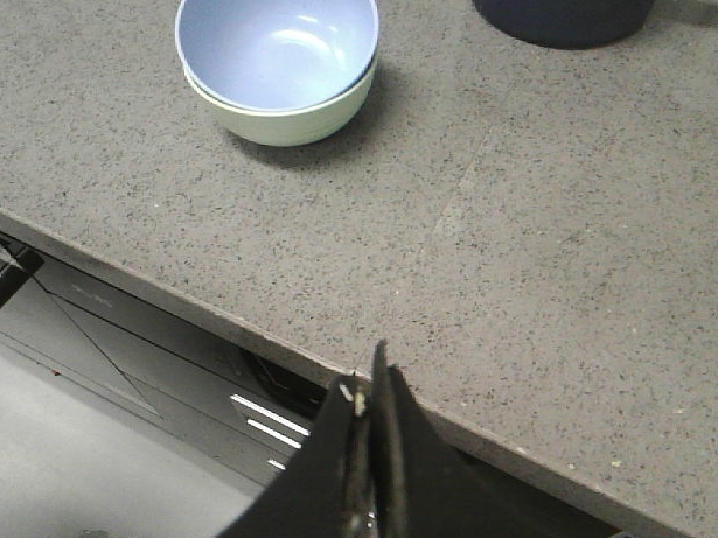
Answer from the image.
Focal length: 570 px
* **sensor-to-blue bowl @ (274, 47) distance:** 44.2 centimeters
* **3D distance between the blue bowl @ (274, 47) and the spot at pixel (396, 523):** 42.8 centimeters
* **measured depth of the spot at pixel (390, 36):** 48.4 centimeters
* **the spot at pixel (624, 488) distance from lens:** 28.5 centimeters
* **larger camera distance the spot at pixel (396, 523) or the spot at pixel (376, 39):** The spot at pixel (376, 39)
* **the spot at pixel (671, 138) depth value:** 41.3 centimeters
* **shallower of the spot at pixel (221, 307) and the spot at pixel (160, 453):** The spot at pixel (221, 307)
